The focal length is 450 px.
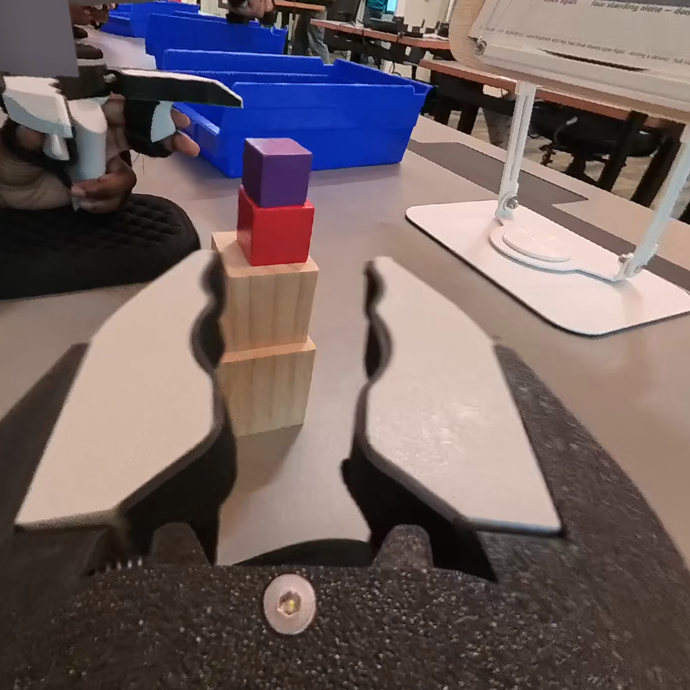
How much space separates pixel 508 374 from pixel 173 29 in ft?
3.41

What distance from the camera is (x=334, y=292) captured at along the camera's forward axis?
0.34 m

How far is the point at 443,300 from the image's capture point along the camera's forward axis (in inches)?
4.27

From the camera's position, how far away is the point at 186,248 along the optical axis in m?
0.32

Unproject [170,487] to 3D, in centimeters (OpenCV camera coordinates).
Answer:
(-2.6, 2.0, 6.6)

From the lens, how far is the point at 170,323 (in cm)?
9.4

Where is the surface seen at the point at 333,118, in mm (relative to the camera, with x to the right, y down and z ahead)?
(-15, -269, 501)

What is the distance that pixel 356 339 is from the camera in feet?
0.98

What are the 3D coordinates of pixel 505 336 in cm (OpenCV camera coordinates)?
(11.0, -1.0, 33.4)

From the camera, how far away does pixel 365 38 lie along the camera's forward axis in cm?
261.3

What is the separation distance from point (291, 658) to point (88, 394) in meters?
0.05

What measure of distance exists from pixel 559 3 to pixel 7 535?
1.507 ft

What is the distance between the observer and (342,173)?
0.55 m

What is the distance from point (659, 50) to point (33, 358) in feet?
1.41

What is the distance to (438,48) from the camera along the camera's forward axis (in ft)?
7.33

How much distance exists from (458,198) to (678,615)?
53.7 centimetres

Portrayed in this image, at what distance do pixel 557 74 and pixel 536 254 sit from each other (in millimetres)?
148

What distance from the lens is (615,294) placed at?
1.318ft
